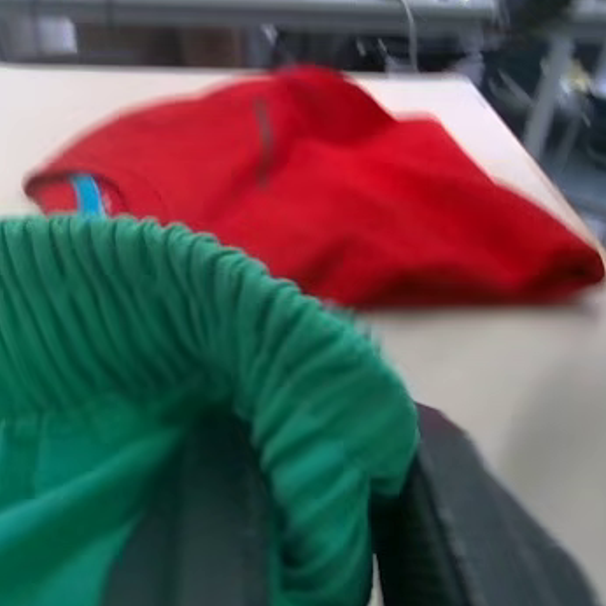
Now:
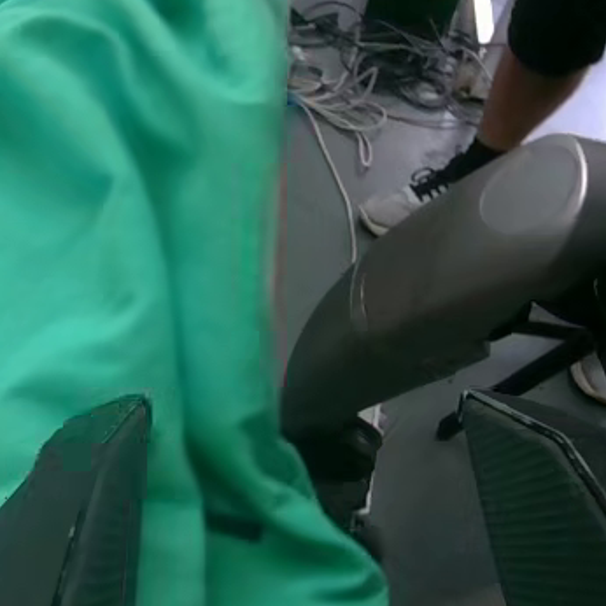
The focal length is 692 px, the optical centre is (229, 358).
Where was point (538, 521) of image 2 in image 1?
on the gripper
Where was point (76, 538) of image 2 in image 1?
on the gripper
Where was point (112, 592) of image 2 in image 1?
on the gripper
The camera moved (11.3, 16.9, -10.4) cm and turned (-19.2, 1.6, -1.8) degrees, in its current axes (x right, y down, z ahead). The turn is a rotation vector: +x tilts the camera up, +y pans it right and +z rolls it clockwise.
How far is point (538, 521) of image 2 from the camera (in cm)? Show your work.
In image 1: it moves with the camera, so can't triangulate
Depth by eye ≈ 8.1 cm
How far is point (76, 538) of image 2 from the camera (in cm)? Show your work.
In image 1: it moves with the camera, so can't triangulate
Depth by eye ≈ 6.6 cm
